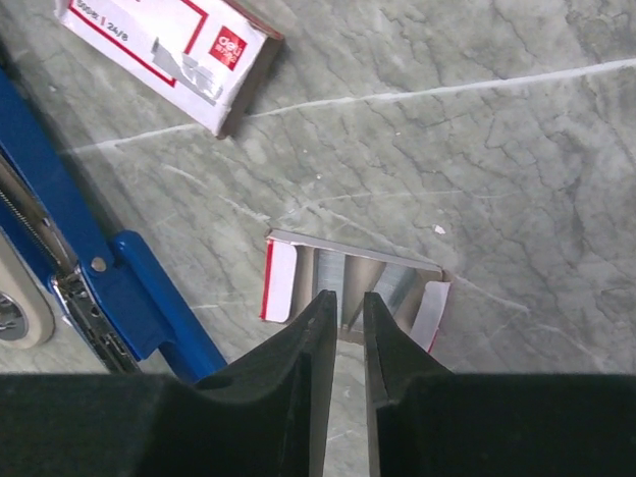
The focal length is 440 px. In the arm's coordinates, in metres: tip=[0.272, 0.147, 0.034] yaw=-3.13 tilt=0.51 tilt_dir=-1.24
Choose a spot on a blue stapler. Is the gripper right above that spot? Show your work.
Blue stapler: at (31, 264)
Where the gripper would land: (361, 268)
Offset right in the picture ≈ -0.123 m
Offset up in the picture ≈ 0.003 m
Picture right, in the arm's axes = (cos(yaw), sin(yaw)) = (cos(-3.13), sin(-3.13)) = (-1.000, -0.012)
Picture up, in the arm's axes = (-sin(yaw), cos(yaw)) = (0.012, -1.000)
Move = offset right × picture right + offset up × picture up = -0.123 × (-1.000, -0.012) + 0.003 × (0.012, -1.000) = (0.123, -0.002) m
Goal = tip + move = (0.272, 0.147) + (0.123, -0.002) = (0.395, 0.145) m
Distance to move = √(0.123² + (-0.002)²) = 0.123 m
Lined up (within 0.02 m)? 0.123 ≥ 0.02, so no
